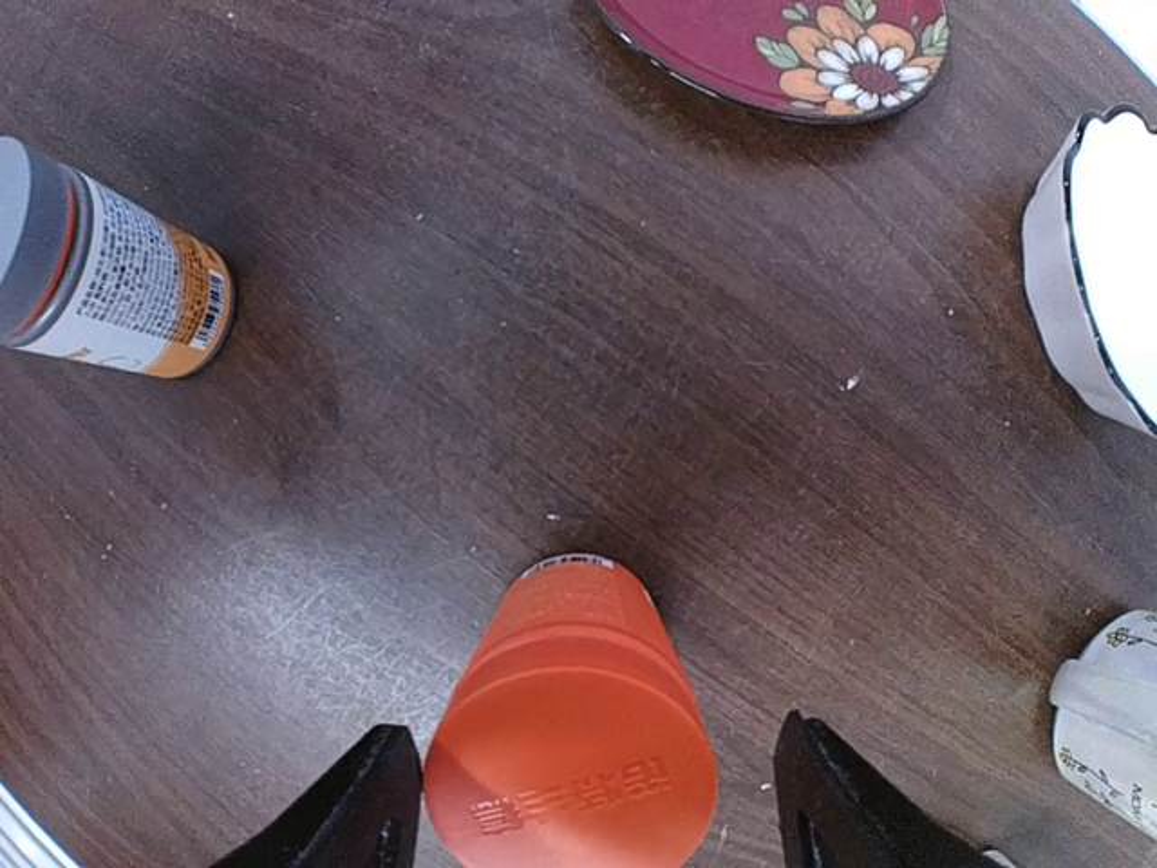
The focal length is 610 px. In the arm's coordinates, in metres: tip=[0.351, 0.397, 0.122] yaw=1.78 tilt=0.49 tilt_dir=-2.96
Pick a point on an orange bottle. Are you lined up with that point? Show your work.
Orange bottle: at (572, 760)
Going straight down, the gripper lands at: (597, 757)
Offset right in the image ~ -0.004 m
Offset up in the image ~ 0.000 m
Image right, in the arm's axes = (cos(yaw), sin(yaw)) = (cos(1.78), sin(1.78)) = (-0.208, 0.978)
Image up, in the arm's axes = (-sin(yaw), cos(yaw)) = (-0.978, -0.208)
Move = offset right * image right + offset up * image up = -0.004 * (-0.208, 0.978) + 0.000 * (-0.978, -0.208) = (0.001, -0.004) m
Goal = tip + move = (0.351, 0.397) + (0.001, -0.004) = (0.352, 0.393) m
Distance to move = sqrt(0.001**2 + (-0.004)**2) = 0.004 m
Lined up (within 0.02 m)? 0.004 < 0.02, so yes
